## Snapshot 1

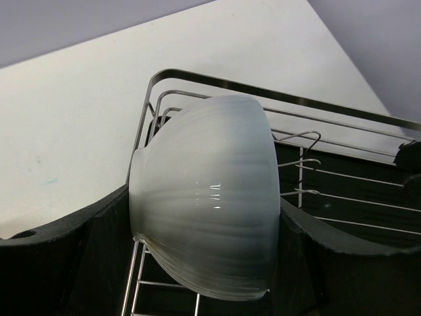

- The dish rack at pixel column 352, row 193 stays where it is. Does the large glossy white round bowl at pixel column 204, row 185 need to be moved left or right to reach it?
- Right
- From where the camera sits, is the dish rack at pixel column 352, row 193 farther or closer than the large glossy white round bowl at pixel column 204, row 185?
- Farther
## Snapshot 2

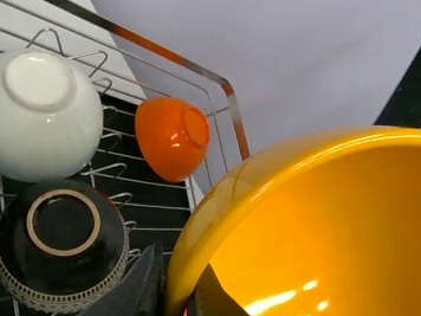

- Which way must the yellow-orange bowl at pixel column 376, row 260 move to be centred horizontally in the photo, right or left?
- Left
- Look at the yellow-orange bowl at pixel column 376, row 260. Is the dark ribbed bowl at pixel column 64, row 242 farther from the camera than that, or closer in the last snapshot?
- Farther
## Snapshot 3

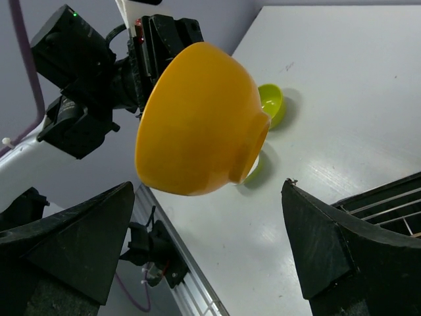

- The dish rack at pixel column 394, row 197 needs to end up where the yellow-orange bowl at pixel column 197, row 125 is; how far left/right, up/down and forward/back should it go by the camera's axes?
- Left by 26.5 centimetres; up by 7.5 centimetres; back by 22.6 centimetres
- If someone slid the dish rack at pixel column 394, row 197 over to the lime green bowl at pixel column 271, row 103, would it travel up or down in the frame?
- Up
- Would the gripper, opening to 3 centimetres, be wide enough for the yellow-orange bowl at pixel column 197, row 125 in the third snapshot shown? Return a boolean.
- False
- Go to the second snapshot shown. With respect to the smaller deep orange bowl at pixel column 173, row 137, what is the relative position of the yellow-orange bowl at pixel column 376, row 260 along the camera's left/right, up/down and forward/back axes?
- Right by 9.5 centimetres; down by 10.2 centimetres; back by 39.9 centimetres
